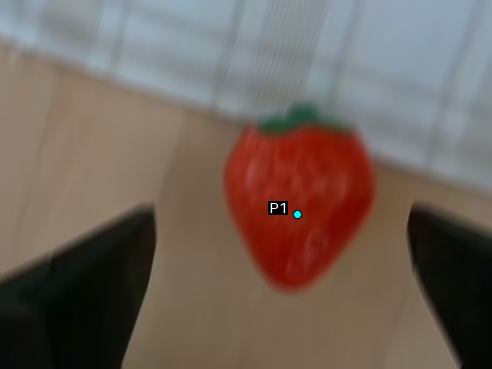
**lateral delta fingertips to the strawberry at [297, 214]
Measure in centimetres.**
right by 0.5 cm

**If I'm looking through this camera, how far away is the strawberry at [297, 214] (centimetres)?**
approximately 9.6 cm

